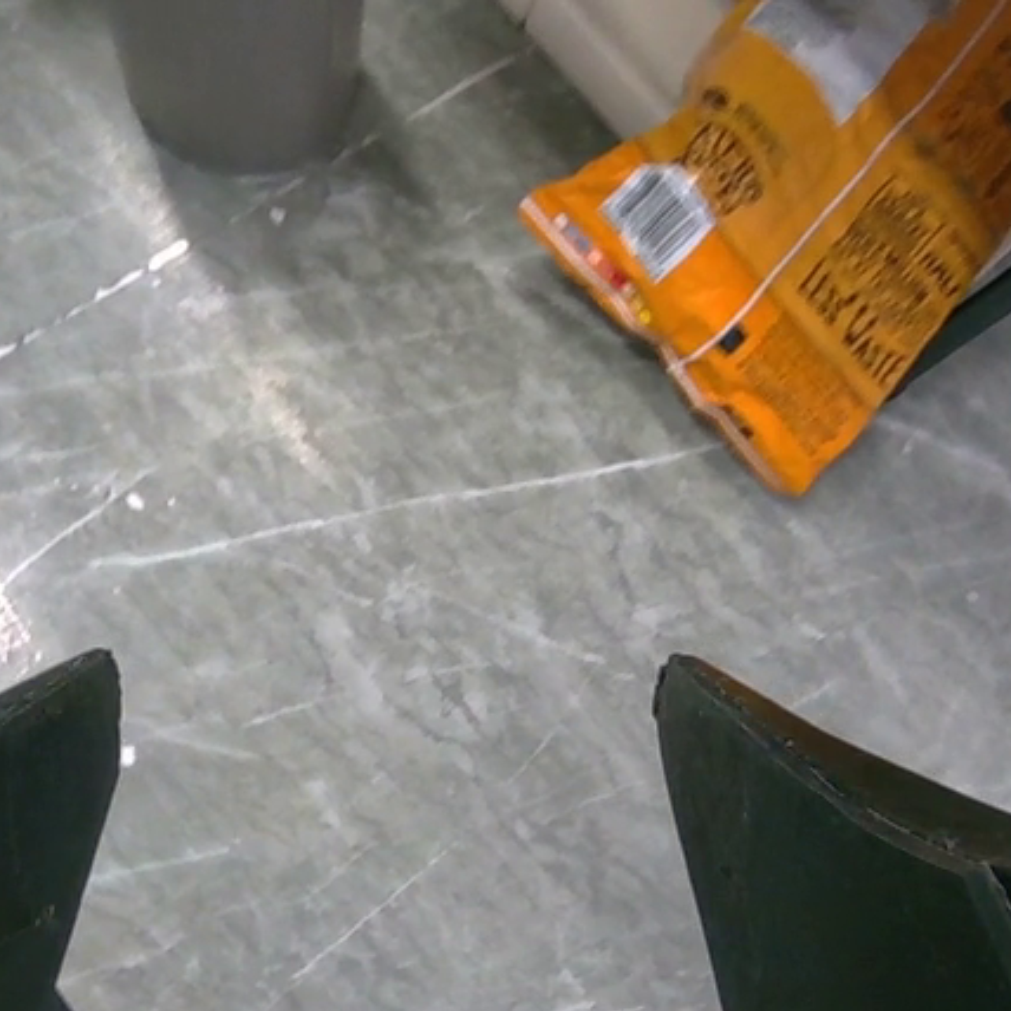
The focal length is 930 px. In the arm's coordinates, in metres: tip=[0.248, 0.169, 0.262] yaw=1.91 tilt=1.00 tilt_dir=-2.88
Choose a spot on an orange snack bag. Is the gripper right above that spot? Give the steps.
Orange snack bag: pixel (790, 235)
Going straight down, the gripper lands at: (345, 675)
Error right in the image: about 0.176 m
Error up in the image: about 0.178 m
Image right, in the arm's axes = (cos(yaw), sin(yaw)) = (cos(1.91), sin(1.91)) = (-0.333, 0.943)
Image up, in the arm's axes = (-sin(yaw), cos(yaw)) = (-0.943, -0.333)
Move = error right * image right + error up * image up = 0.176 * (-0.333, 0.943) + 0.178 * (-0.943, -0.333) = (-0.226, 0.107) m
Target = tip + move = (0.248, 0.169) + (-0.226, 0.107) = (0.022, 0.276) m
Distance to move = sqrt((-0.226)^2 + 0.107^2) = 0.250 m
Lined up (within 0.02 m)? 0.250 >= 0.02, so no
